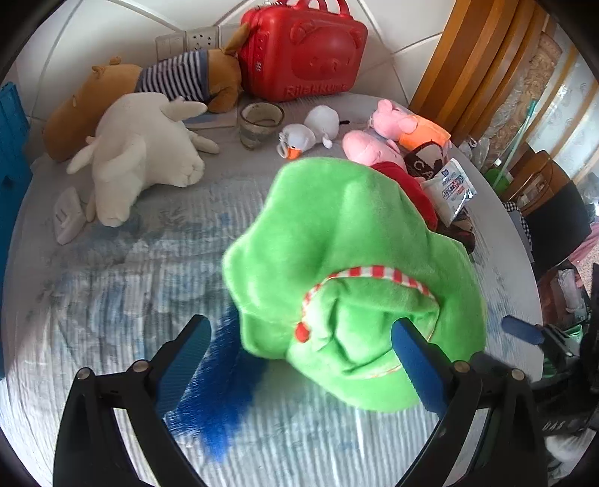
Of the white plush @ x=142, y=157 and the surface at x=463, y=340, which lies nearer to the camera?
=> the surface at x=463, y=340
Depth estimate for the surface at x=186, y=187, please. [centimetres]
=> ~29.5 centimetres
For this image, determine the depth of the surface at x=148, y=322. [centimetres]
=> ~20.8 centimetres
how far is it the white plush @ x=142, y=157 to the surface at x=124, y=368
[centimetres]
=> ~25.2 centimetres
